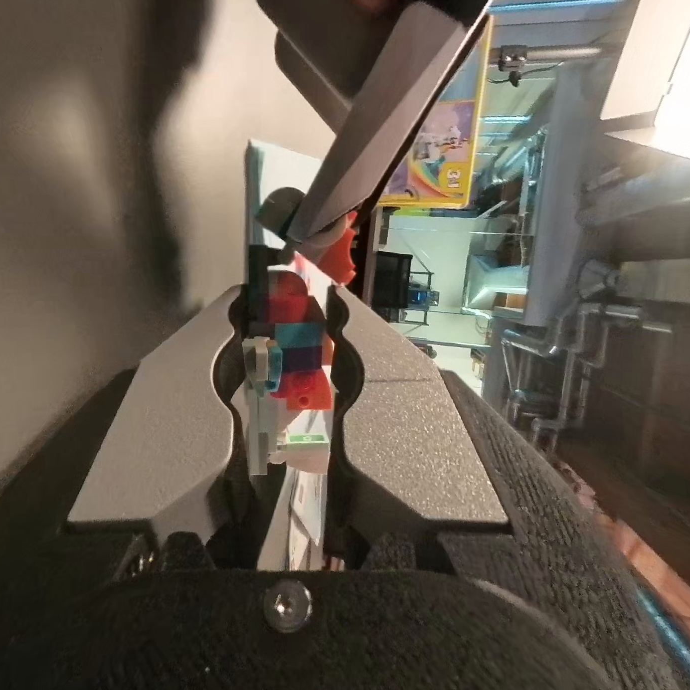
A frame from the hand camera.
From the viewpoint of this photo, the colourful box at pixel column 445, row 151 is 46 cm away.
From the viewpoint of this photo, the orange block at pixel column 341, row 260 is 13 cm away.
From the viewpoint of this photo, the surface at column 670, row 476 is 384 cm away.
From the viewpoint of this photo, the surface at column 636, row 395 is 421 cm away.
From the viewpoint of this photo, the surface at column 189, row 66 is 11 cm away.
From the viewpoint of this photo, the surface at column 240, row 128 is 16 cm away.
